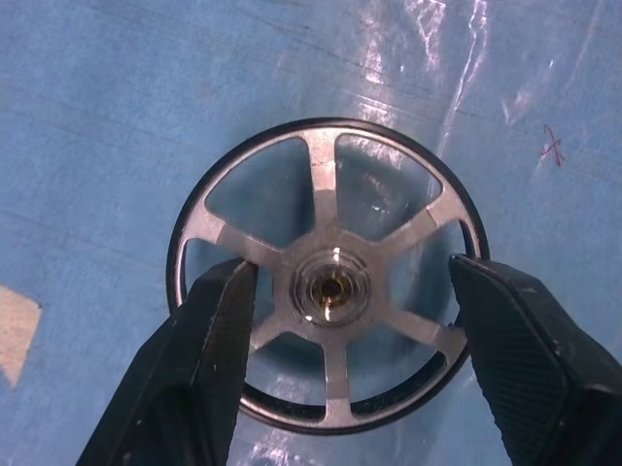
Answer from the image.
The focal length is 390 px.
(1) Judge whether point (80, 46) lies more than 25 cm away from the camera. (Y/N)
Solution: N.
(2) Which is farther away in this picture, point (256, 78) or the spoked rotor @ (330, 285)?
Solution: Point (256, 78).
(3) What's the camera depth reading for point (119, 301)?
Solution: 12.8 cm.
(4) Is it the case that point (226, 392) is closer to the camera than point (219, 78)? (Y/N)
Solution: Y.
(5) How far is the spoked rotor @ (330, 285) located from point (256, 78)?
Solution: 7.2 cm.
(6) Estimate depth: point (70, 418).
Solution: 13.1 cm.
